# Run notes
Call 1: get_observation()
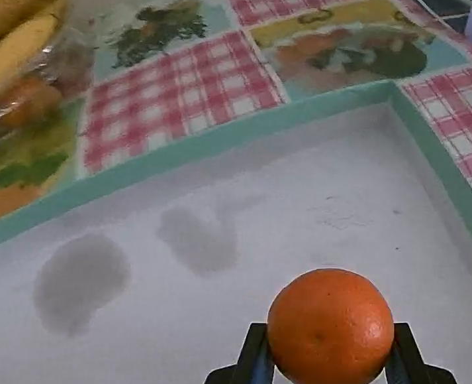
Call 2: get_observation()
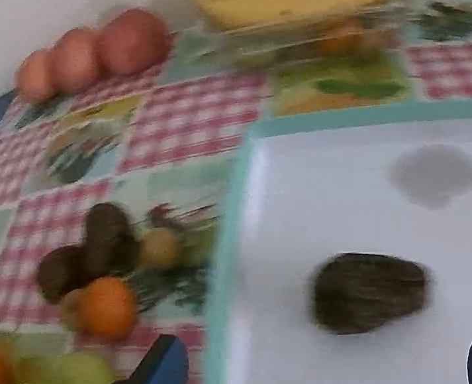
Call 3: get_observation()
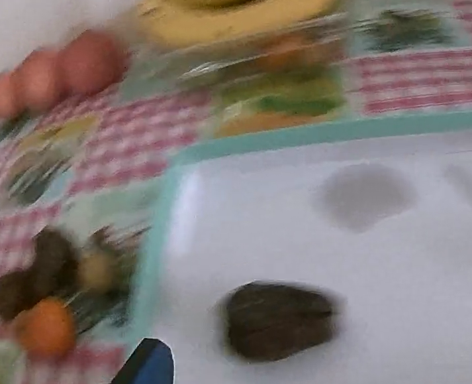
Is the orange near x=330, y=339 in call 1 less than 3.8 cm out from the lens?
no
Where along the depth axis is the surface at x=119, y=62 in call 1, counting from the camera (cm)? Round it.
30 cm or so.
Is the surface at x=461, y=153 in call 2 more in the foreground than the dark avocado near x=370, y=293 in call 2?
no
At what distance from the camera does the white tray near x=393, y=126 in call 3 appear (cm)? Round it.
Roughly 22 cm from the viewpoint.
